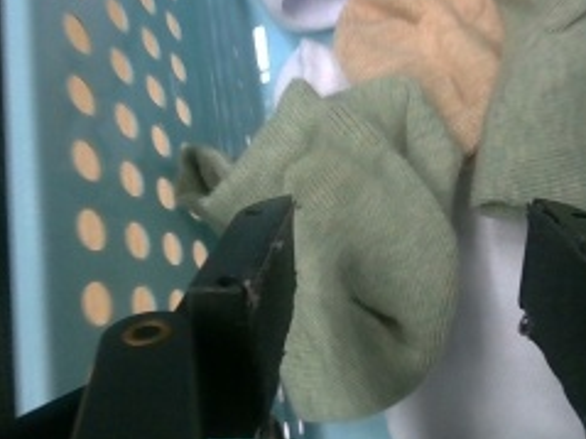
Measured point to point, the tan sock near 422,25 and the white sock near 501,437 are 11.7 centimetres apart.
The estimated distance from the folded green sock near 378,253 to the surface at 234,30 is 11.5 centimetres.
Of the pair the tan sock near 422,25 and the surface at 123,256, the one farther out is the tan sock near 422,25.
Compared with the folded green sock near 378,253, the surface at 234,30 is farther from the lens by 7.8 centimetres.
